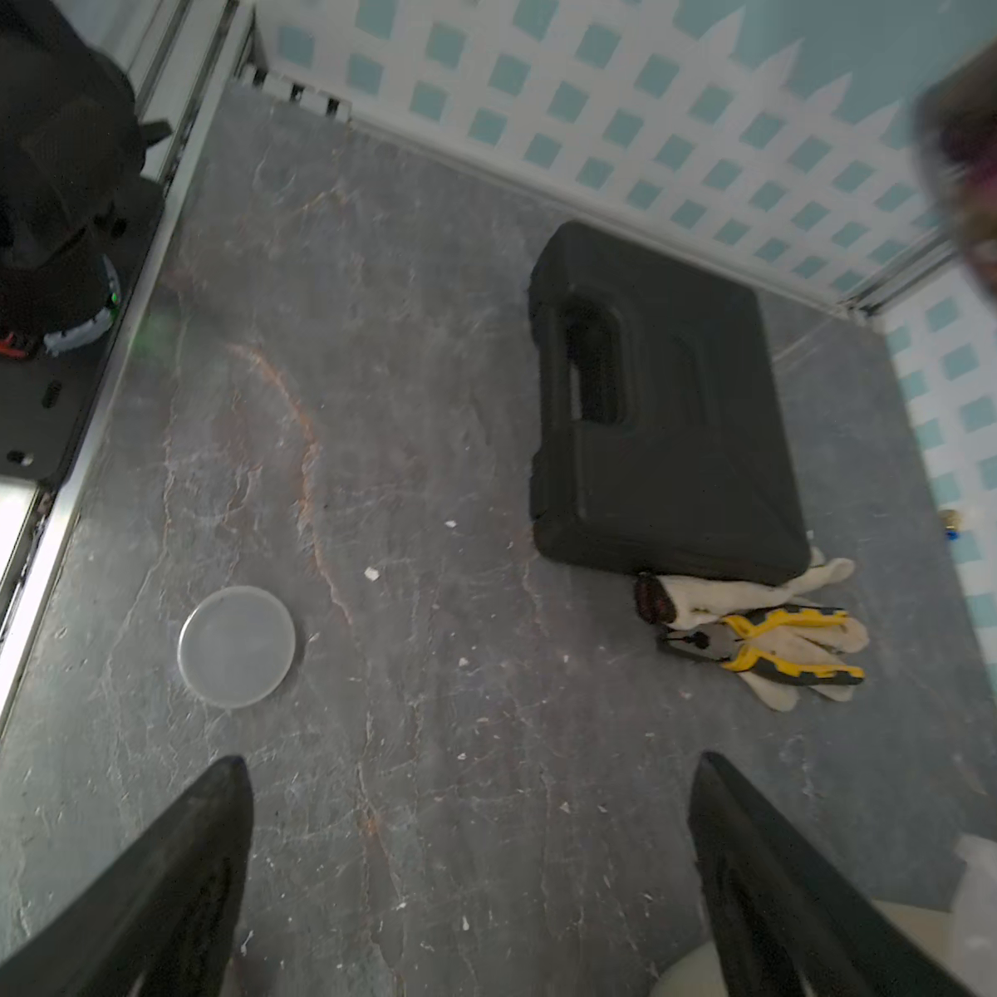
The side-to-side move that centers the gripper on the black case located at (x=662, y=413) is 5 inches to the right.
To be level with the black case located at (x=662, y=413), the gripper must still advance 11 inches.
